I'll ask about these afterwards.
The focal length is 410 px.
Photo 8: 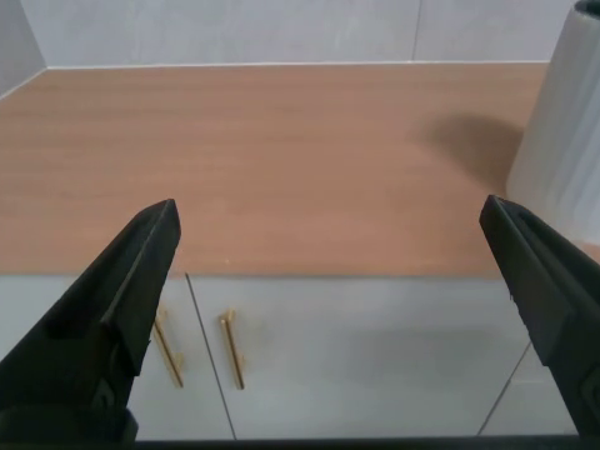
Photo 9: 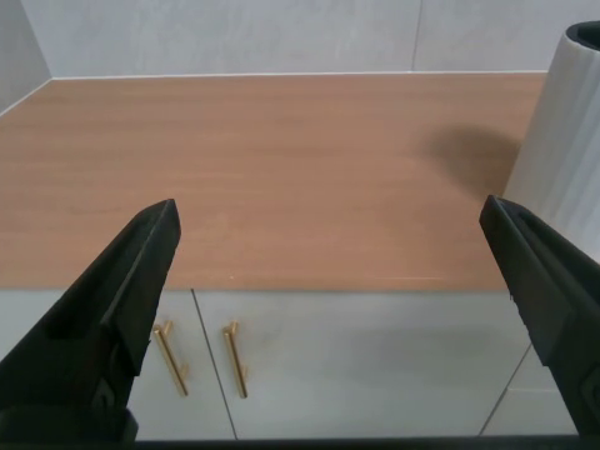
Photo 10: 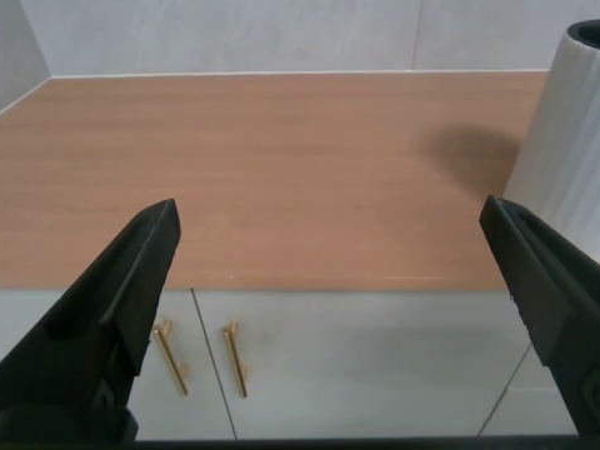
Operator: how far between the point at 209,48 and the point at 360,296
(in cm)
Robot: 68.4
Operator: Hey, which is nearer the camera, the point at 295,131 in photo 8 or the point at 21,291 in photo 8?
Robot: point at 21,291 in photo 8
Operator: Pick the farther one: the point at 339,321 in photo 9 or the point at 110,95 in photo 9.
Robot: point at 110,95 in photo 9
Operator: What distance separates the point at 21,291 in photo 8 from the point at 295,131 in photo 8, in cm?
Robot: 42.2
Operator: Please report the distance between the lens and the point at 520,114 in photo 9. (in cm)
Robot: 74.1
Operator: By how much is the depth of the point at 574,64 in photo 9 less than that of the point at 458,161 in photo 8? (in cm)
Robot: 19.9
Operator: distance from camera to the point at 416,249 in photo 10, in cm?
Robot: 45.6
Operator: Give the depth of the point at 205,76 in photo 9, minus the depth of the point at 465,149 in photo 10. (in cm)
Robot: 28.6
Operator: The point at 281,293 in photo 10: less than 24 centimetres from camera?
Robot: Nope.
